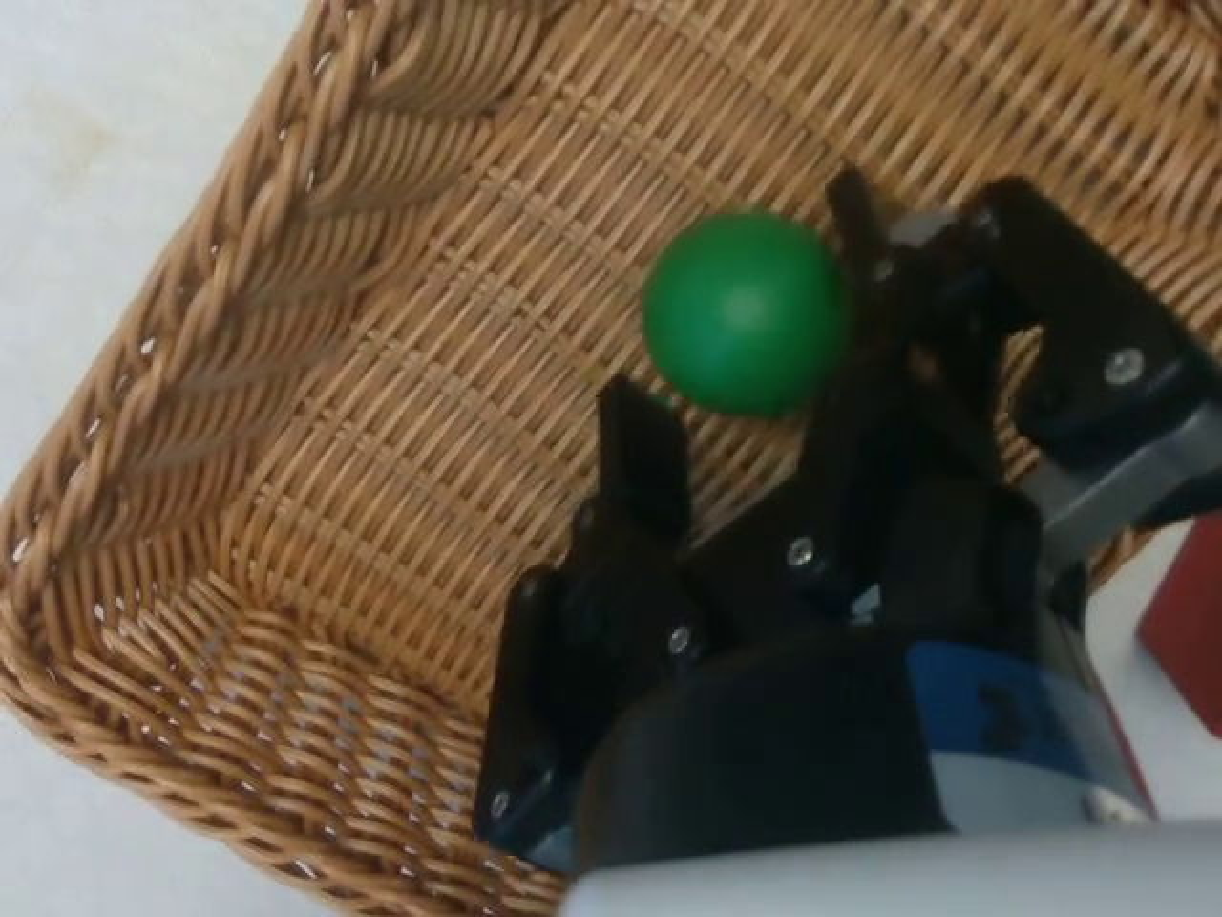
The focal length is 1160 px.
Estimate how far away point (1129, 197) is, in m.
0.259
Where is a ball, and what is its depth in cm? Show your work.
Position in the image: (745, 312)
Edge pixels: (745, 213), (745, 415)
Span in pixels = 415 − 213 = 202 px
True span ≈ 4.2 cm
Distance = focal length × true span / span in pixels = 1160 × 4.2 / 202 = 24.1 cm
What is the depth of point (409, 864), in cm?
29.0
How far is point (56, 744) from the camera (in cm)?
25.9
